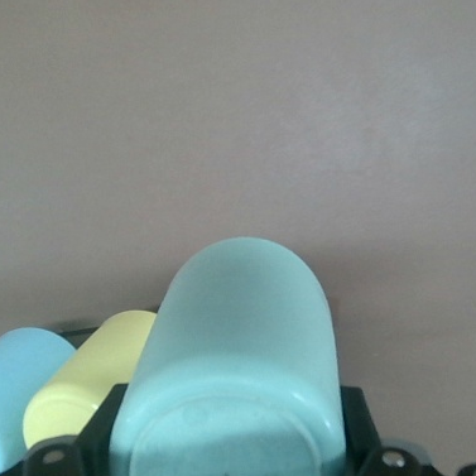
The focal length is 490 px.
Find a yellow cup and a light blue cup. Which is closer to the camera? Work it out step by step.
Yellow cup: pixel (102, 362), depth: about 26.2 cm
Light blue cup: pixel (229, 443), depth: about 11.2 cm
Compare the depths: 11.2 < 26.2
Answer: light blue cup
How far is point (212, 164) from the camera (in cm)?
38.4
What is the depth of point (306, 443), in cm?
11.1
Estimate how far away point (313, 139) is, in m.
0.376
